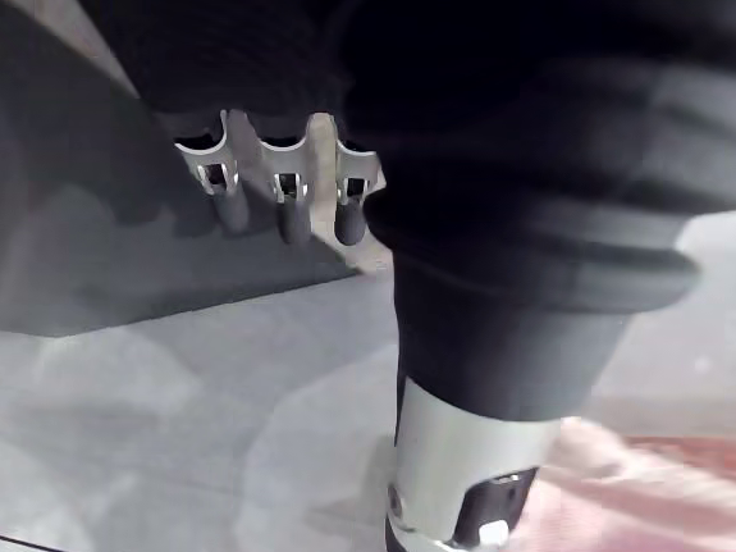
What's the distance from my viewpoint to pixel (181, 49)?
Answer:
6.8 cm
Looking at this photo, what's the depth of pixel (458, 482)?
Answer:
8.4 cm
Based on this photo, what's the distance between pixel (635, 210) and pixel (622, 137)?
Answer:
1.1 cm
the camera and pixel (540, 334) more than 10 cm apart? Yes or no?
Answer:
no
